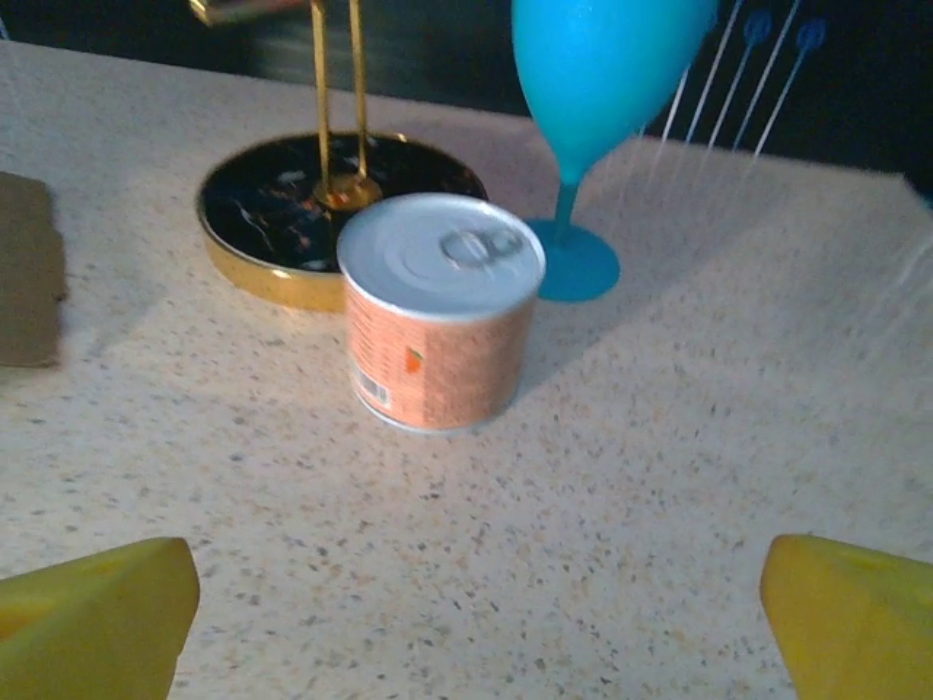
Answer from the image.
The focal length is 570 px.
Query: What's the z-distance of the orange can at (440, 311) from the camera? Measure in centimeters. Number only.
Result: 18.7
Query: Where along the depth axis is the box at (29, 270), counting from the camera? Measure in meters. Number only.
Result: 0.267
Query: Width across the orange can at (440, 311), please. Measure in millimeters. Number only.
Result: 68
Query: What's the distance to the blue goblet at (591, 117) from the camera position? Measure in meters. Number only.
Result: 0.234
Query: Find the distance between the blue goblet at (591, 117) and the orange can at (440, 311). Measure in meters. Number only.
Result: 0.113
